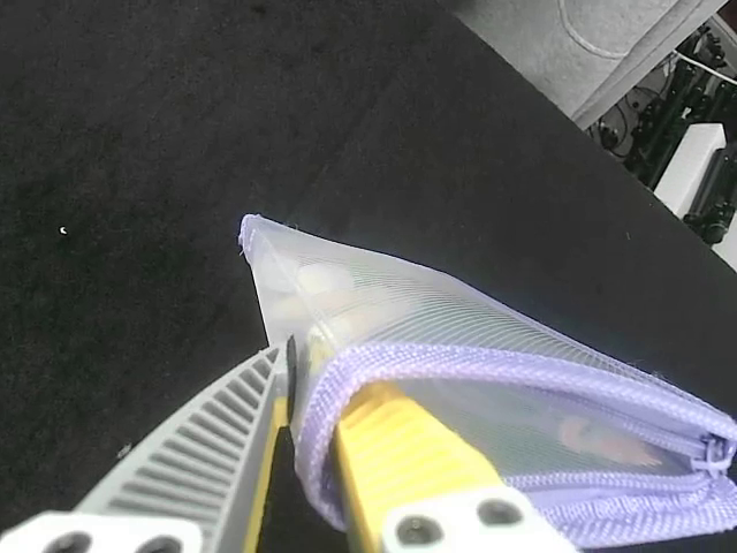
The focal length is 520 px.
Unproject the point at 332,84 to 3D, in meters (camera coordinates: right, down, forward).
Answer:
(-0.014, -0.111, 0.316)

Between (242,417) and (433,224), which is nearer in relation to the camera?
(242,417)

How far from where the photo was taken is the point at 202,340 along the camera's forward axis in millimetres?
282

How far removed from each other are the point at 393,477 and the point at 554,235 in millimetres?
292

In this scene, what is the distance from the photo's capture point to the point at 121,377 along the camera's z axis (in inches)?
10.63

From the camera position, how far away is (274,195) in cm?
30.0

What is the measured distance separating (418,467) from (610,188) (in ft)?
1.081

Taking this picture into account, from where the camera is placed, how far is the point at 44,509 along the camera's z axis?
0.833ft

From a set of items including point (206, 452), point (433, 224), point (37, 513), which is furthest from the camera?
point (433, 224)

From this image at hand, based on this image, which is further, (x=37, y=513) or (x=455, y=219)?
(x=455, y=219)

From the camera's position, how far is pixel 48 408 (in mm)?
260

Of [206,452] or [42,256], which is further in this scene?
[42,256]

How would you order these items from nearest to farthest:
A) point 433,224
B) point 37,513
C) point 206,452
point 206,452
point 37,513
point 433,224

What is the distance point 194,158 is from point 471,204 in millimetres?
170

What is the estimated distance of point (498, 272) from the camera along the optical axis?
33.4cm

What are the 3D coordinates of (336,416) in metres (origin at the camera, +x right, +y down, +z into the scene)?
(-0.004, 0.030, 0.108)

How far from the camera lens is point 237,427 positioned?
99mm

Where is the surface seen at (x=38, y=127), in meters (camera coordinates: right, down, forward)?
(-0.162, -0.073, 0.270)

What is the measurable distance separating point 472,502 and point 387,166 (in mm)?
263

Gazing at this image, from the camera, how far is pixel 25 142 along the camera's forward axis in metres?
0.268

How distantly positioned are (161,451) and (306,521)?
0.226 m

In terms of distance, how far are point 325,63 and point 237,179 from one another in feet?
0.294

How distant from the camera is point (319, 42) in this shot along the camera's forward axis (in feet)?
1.037
